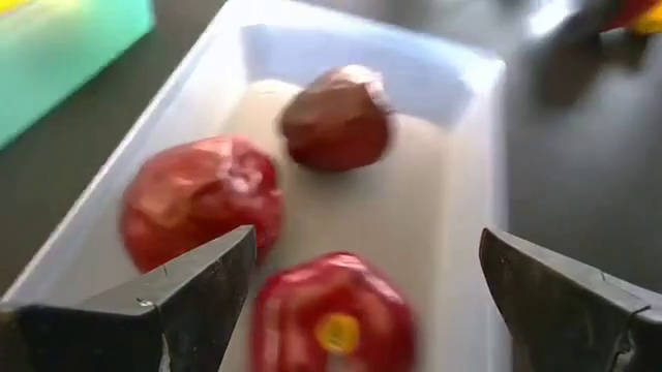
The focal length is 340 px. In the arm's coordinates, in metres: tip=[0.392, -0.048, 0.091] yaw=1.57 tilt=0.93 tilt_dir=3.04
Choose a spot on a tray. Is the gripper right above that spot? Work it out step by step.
Tray: pixel (403, 212)
Where the gripper would land: (354, 269)
Error right in the picture: about 0.046 m
Error up in the picture: about 0.063 m
Picture right, in the arm's axes = (cos(yaw), sin(yaw)) = (cos(1.57), sin(1.57)) = (0.001, 1.000)
Picture up, in the arm's axes = (-sin(yaw), cos(yaw)) = (-1.000, 0.001)
Move = error right * picture right + error up * picture up = 0.046 * (0.001, 1.000) + 0.063 * (-1.000, 0.001) = (-0.063, 0.046) m
New position = tip + move = (0.392, -0.048) + (-0.063, 0.046) = (0.329, -0.002) m
Distance to move = sqrt((-0.063)^2 + 0.046^2) = 0.078 m
Lined up (within 0.02 m)? 0.078 >= 0.02, so no
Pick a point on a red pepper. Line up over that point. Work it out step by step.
Red pepper: pixel (201, 191)
Where the gripper would land: (354, 269)
Error right in the picture: about -0.060 m
Error up in the picture: about 0.026 m
Picture right, in the arm's axes = (cos(yaw), sin(yaw)) = (cos(1.57), sin(1.57)) = (0.001, 1.000)
Picture up, in the arm's axes = (-sin(yaw), cos(yaw)) = (-1.000, 0.001)
Move = error right * picture right + error up * picture up = -0.060 * (0.001, 1.000) + 0.026 * (-1.000, 0.001) = (-0.026, -0.060) m
New position = tip + move = (0.392, -0.048) + (-0.026, -0.060) = (0.366, -0.108) m
Distance to move = sqrt((-0.026)^2 + (-0.060)^2) = 0.065 m
Lined up before the move (within 0.02 m)? 0.065 >= 0.02, so no
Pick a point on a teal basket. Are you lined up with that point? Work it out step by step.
Teal basket: pixel (65, 36)
Where the gripper would land: (354, 269)
Error right in the picture: about -0.186 m
Error up in the picture: about 0.165 m
Picture right, in the arm's axes = (cos(yaw), sin(yaw)) = (cos(1.57), sin(1.57)) = (0.001, 1.000)
Picture up, in the arm's axes = (-sin(yaw), cos(yaw)) = (-1.000, 0.001)
Move = error right * picture right + error up * picture up = -0.186 * (0.001, 1.000) + 0.165 * (-1.000, 0.001) = (-0.165, -0.186) m
New position = tip + move = (0.392, -0.048) + (-0.165, -0.186) = (0.227, -0.234) m
Distance to move = sqrt((-0.165)^2 + (-0.186)^2) = 0.249 m
Lined up (within 0.02 m)? 0.249 >= 0.02, so no
